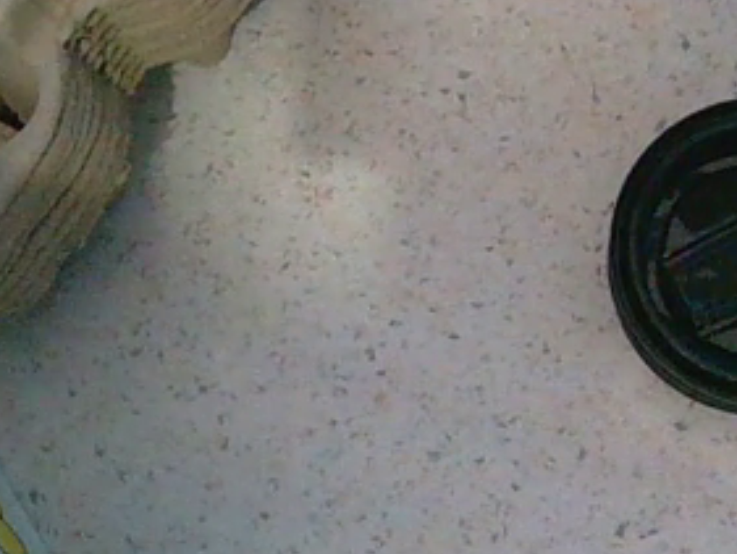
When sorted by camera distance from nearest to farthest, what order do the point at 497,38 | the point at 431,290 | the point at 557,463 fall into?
the point at 557,463 → the point at 431,290 → the point at 497,38

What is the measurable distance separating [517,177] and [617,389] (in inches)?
3.17

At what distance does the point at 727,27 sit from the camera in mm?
346

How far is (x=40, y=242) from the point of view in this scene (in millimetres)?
318

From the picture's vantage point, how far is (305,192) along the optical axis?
36.7 centimetres

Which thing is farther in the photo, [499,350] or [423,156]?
[423,156]

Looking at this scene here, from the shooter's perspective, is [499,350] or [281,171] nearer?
[499,350]

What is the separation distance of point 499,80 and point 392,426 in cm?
12.7

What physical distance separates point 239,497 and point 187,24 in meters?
0.153

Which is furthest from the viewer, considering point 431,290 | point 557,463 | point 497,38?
point 497,38

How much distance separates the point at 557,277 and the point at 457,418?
0.057 meters

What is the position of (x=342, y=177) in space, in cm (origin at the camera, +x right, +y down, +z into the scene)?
(-0.9, -3.5, 36.5)

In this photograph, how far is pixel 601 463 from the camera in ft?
1.028

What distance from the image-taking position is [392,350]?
341 mm

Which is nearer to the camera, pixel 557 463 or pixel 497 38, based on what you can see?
pixel 557 463

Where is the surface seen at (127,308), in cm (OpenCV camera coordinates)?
(-8.4, 1.1, 37.0)

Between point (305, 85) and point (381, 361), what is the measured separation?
4.28 inches

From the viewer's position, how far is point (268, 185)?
0.371 meters

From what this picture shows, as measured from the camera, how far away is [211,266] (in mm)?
367

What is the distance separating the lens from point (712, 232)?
298 mm

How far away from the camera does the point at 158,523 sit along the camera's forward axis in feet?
1.125

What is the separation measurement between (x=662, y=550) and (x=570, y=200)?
0.382 feet

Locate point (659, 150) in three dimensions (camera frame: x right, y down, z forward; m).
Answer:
(0.084, -0.036, 0.291)
